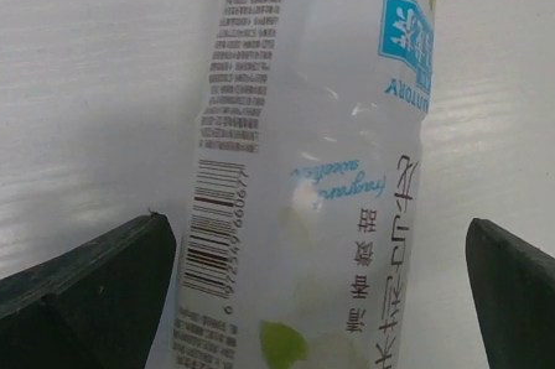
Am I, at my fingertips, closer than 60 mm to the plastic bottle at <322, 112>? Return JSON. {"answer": true}
